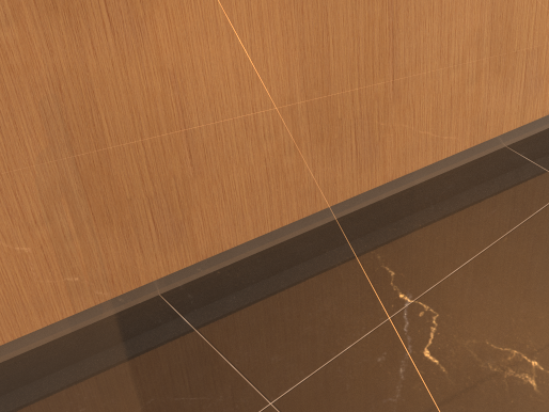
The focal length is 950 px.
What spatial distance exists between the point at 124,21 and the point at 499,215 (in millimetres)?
256

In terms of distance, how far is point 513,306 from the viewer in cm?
57

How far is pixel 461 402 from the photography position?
61 cm

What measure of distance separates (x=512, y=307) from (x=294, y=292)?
6.8 inches

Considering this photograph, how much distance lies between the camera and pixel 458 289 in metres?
0.53

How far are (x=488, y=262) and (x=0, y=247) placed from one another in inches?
10.9

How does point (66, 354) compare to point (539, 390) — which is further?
point (539, 390)

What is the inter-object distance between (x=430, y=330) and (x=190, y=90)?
0.80ft

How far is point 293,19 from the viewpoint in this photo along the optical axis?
0.37 meters

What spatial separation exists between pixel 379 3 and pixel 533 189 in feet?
0.58

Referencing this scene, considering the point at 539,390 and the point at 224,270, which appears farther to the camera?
the point at 539,390

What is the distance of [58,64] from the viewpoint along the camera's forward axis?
0.33 meters

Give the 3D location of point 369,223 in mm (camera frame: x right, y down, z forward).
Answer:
(46, 9, 459)

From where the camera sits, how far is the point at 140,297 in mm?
414

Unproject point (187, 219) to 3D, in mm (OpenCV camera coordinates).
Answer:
(-36, 5, 401)

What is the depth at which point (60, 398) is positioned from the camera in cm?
43

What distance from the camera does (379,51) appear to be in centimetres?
40

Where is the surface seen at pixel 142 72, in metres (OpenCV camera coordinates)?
(-0.05, -0.05, 0.35)

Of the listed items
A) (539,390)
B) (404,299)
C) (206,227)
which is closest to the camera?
(206,227)

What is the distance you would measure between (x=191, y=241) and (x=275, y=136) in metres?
0.06

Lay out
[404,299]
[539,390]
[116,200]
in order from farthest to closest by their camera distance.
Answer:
1. [539,390]
2. [404,299]
3. [116,200]

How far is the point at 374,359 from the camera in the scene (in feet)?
1.73

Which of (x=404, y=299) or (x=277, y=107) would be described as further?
(x=404, y=299)
